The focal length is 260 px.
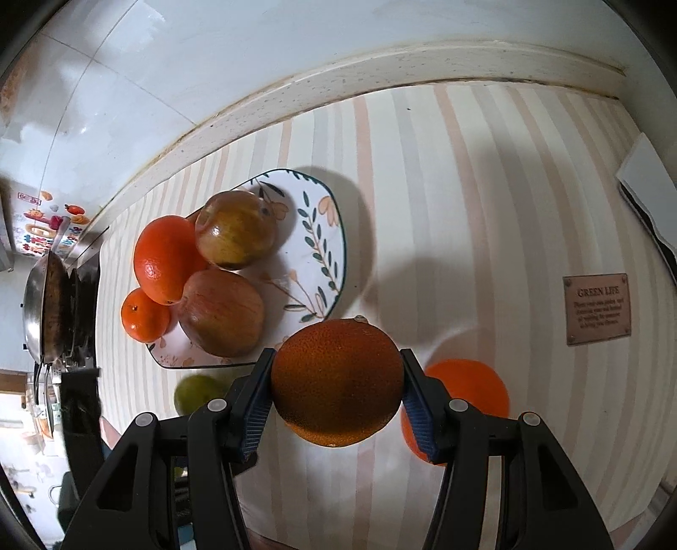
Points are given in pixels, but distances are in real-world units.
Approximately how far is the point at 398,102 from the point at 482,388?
0.811 ft

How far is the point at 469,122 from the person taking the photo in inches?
6.87

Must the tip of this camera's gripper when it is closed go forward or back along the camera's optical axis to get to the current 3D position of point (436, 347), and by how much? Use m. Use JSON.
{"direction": "forward", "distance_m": 0.035}

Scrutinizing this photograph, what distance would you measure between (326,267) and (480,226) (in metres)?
0.115

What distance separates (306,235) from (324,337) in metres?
0.129

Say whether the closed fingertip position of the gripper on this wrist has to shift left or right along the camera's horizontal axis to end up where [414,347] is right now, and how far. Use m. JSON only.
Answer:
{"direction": "right", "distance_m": 0.051}

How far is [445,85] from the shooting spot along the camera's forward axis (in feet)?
0.612

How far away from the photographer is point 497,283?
155 mm

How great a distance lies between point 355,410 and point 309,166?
0.214m

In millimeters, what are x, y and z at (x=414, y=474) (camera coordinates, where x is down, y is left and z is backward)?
(138, -57, -152)

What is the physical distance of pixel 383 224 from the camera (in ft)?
0.629

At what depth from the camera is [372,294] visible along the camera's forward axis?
0.187 meters

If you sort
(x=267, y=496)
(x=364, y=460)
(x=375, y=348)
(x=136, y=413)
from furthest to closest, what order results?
(x=136, y=413) > (x=267, y=496) > (x=364, y=460) > (x=375, y=348)

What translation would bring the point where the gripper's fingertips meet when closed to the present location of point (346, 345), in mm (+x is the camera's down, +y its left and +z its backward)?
(-17, -2, 39)

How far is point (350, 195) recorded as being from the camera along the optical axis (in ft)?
0.674

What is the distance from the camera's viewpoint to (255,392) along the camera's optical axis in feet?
0.262

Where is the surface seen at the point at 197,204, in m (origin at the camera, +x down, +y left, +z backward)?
(-0.105, 0.177, -0.287)

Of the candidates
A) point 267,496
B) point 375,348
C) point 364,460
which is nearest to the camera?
point 375,348

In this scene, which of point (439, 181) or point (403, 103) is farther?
point (403, 103)

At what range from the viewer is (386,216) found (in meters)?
0.192

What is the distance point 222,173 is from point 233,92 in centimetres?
10.3

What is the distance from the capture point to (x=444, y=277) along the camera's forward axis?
6.67 inches

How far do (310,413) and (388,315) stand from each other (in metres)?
0.109

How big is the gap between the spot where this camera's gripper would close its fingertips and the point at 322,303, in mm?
56

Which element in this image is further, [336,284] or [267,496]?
[267,496]

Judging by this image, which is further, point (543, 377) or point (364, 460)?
point (364, 460)

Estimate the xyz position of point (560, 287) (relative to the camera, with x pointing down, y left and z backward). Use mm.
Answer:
(0, -157, -135)
